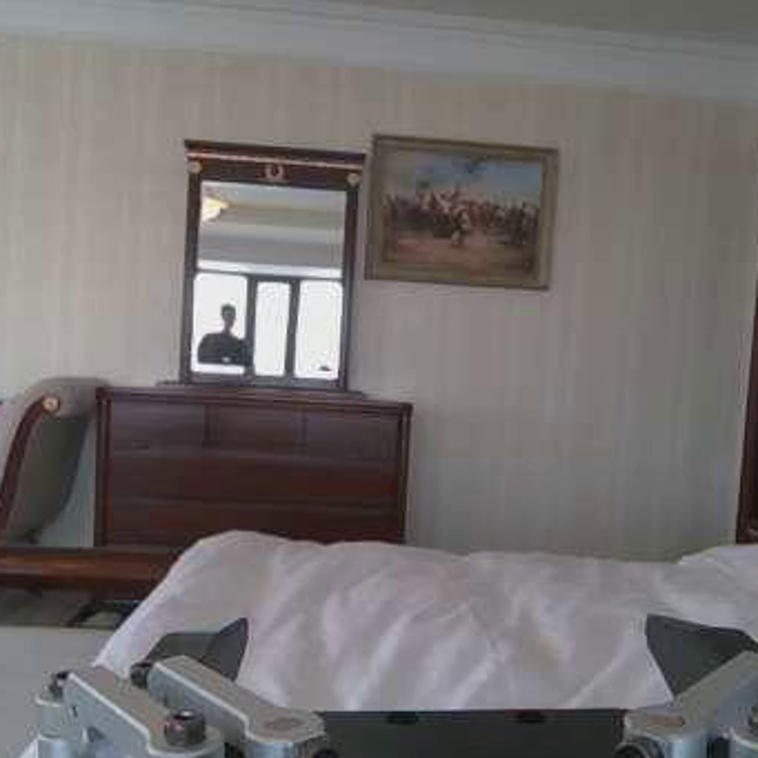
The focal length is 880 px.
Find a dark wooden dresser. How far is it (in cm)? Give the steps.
Position in the image: (198, 461)
Edges: (98, 464), (404, 477)
Apparent size = sqrt((404 - 98)**2 + (477 - 464)**2) = 306 px
Real size ~ 113.4 cm
Depth = focal length * real size / apparent size = 880 * 113.4 / 306 = 326.1 cm
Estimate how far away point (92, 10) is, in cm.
355.2
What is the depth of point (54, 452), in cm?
320.2
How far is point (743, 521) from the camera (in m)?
3.909
